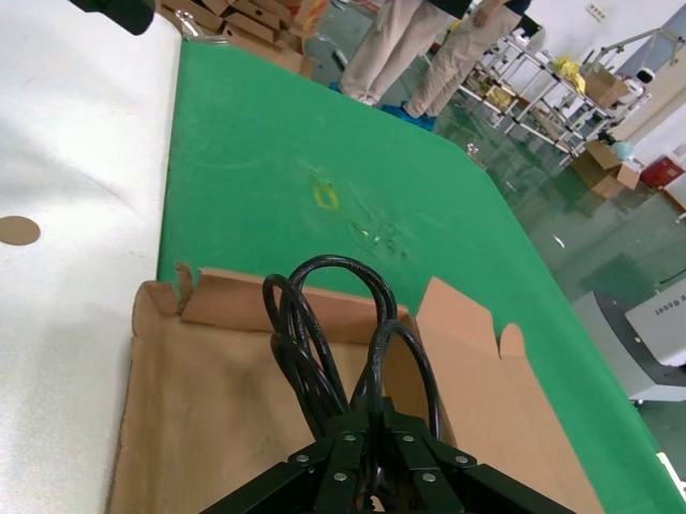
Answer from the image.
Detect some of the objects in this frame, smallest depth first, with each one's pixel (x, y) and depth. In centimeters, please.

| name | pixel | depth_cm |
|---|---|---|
| open cardboard box | [210, 408] | 26.7 |
| brown cardboard disc | [14, 230] | 28.1 |
| brown cardboard box | [237, 19] | 137.1 |
| brown cardboard box | [289, 57] | 153.1 |
| white machine | [644, 345] | 197.9 |
| yellow plastic bag | [569, 69] | 385.9 |
| brown cardboard box | [601, 86] | 419.7 |
| yellow plastic bag | [498, 96] | 420.4 |
| brown cardboard box | [598, 167] | 465.3 |
| red box | [665, 170] | 563.6 |

